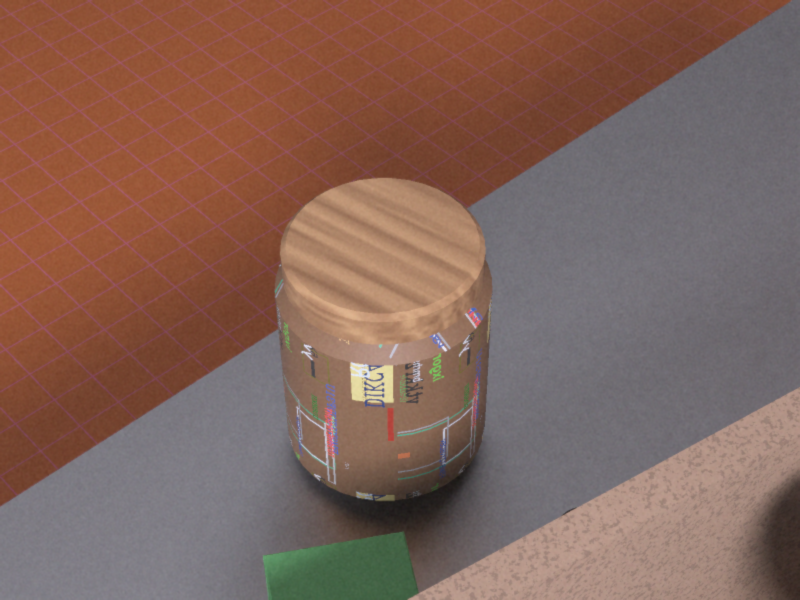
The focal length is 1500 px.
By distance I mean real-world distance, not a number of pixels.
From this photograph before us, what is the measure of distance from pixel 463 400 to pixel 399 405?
28 millimetres

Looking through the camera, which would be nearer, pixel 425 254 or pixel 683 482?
pixel 683 482

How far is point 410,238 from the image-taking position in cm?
51.2

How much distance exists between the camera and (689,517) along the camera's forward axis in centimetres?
42.3

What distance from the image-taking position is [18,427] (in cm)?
139.8

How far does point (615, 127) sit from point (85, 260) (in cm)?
94.5

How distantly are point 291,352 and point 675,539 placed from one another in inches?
6.19

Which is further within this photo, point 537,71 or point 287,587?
point 537,71

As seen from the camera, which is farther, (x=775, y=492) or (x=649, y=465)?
(x=649, y=465)

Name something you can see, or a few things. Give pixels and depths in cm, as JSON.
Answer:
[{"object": "jar", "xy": [384, 337], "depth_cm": 49.3}]

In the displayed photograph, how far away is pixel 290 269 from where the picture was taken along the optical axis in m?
0.502

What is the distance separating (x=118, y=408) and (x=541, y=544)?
105.6 cm

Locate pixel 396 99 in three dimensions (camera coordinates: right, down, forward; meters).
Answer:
(-0.004, -0.232, 1.731)

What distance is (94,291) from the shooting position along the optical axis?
4.987 ft

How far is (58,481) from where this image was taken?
0.568 m

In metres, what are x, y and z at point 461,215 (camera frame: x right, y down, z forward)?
(0.021, -0.029, 0.520)

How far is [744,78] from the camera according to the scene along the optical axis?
0.735 meters

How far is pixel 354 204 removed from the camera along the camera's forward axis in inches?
20.62
